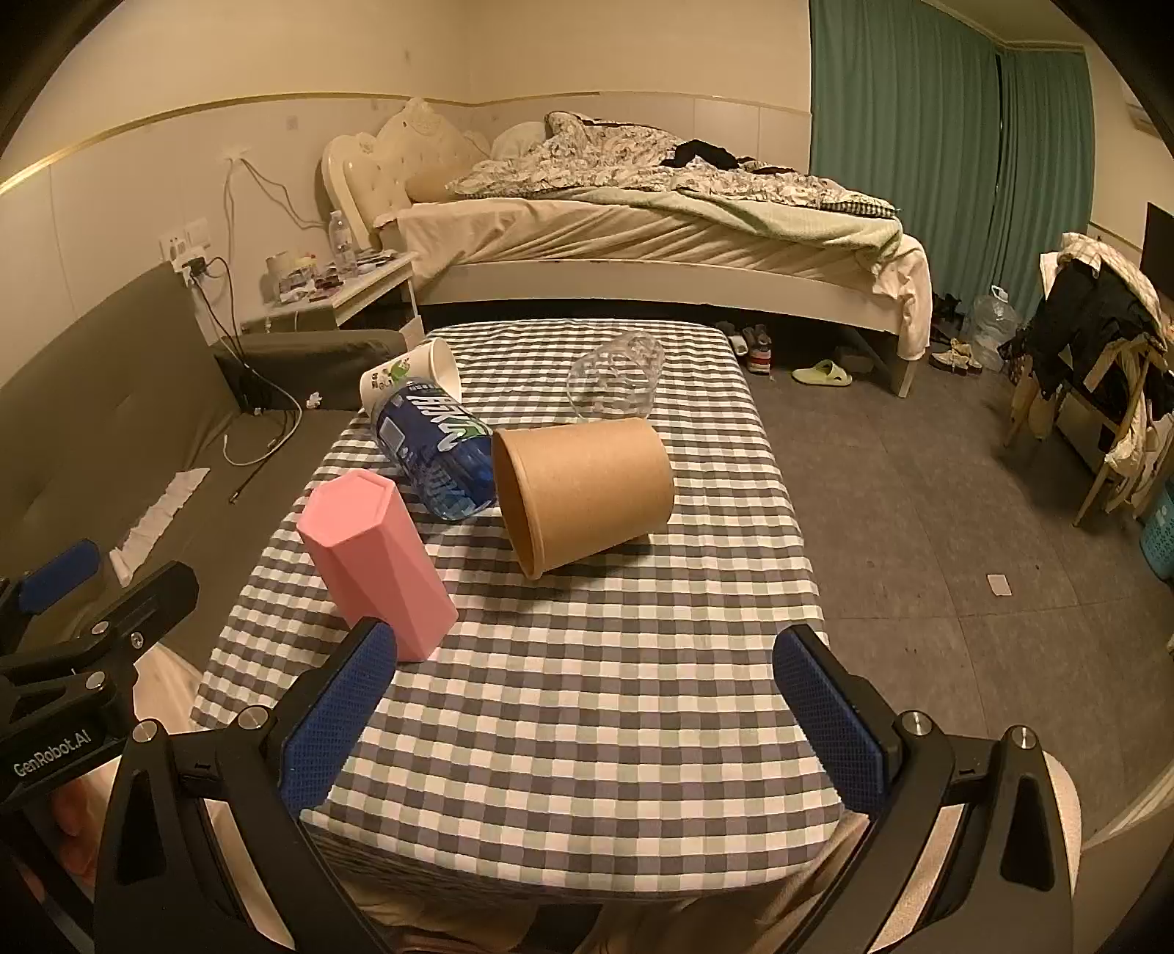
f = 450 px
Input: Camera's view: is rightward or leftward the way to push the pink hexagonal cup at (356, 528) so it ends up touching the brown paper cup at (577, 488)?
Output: rightward
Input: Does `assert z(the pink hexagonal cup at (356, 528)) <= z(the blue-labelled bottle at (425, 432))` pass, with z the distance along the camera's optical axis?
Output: yes
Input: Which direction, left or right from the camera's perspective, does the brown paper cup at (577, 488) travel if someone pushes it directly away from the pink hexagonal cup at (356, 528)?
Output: right
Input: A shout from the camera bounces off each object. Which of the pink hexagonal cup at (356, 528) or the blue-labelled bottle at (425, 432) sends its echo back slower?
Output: the blue-labelled bottle
